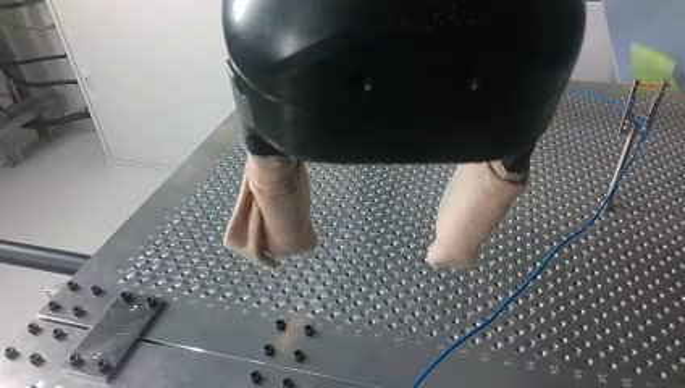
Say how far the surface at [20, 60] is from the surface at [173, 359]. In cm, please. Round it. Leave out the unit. 236
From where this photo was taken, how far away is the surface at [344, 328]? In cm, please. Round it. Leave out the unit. 48
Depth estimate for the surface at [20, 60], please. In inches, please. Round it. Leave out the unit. 88
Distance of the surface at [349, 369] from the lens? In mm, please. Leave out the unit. 445
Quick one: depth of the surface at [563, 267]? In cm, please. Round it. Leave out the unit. 54
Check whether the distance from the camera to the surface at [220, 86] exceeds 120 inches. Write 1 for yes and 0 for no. 0
